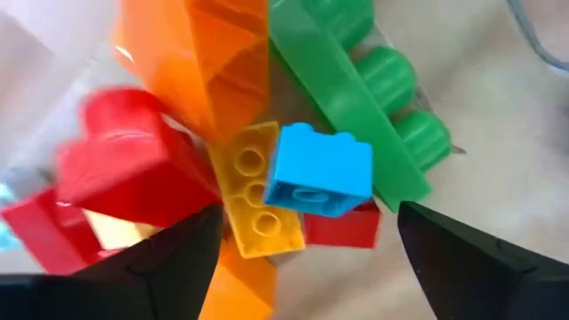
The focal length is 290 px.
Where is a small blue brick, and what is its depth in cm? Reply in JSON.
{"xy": [318, 178], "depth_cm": 8.8}
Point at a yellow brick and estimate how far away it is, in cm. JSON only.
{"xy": [265, 226], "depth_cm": 12.2}
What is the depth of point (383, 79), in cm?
11.0
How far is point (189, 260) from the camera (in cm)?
7.8
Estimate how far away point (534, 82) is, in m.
0.137
